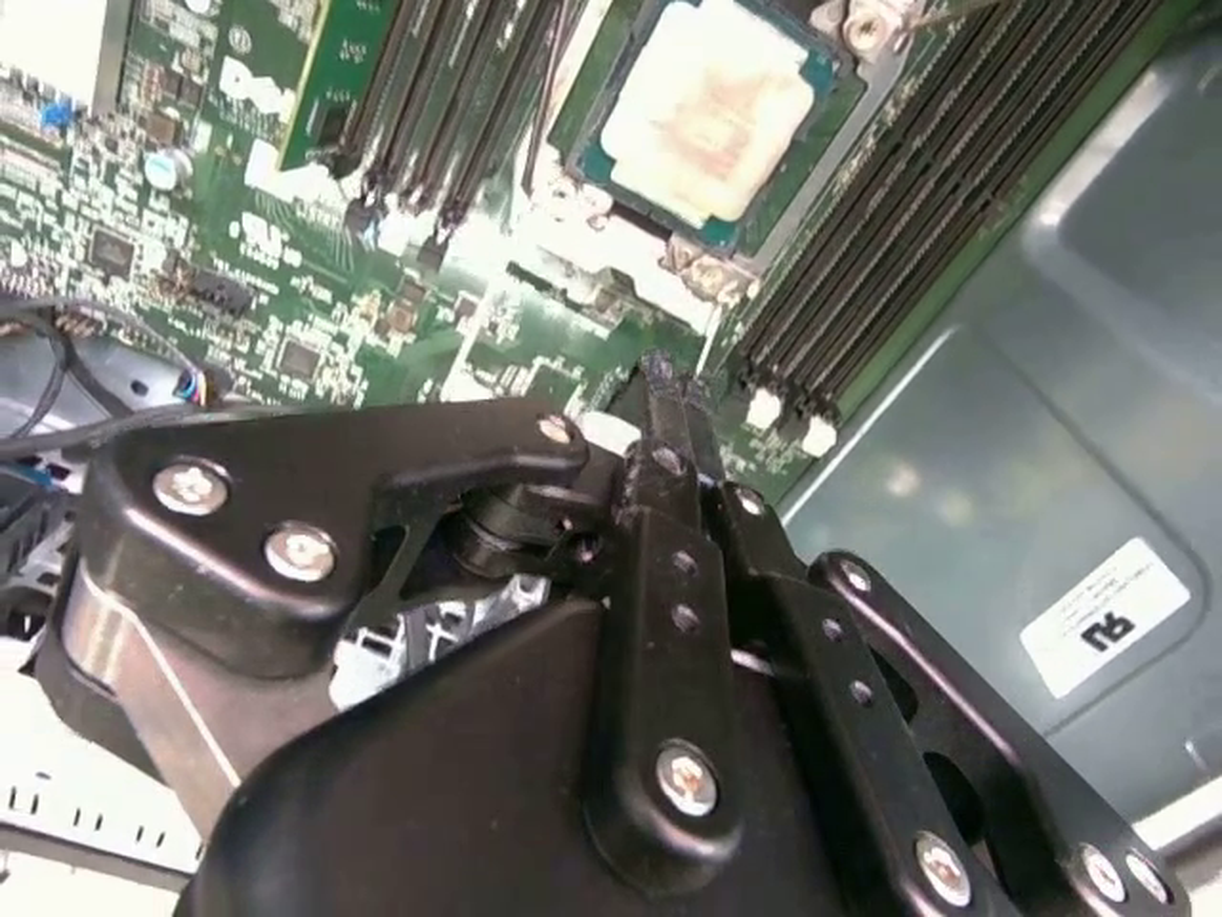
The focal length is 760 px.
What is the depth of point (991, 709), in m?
0.101
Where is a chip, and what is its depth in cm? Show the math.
Pixel: (709, 104)
Edge pixels: (632, 67), (782, 155)
Size in the image = sqrt((782 - 632)^2 + (155 - 67)^2) = 174 px
Actual size ≈ 4.3 cm
Depth = focal length * actual size / size in the image = 760 * 4.3 / 174 = 18.8 cm
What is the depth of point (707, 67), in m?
0.181
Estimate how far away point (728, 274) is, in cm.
21.3
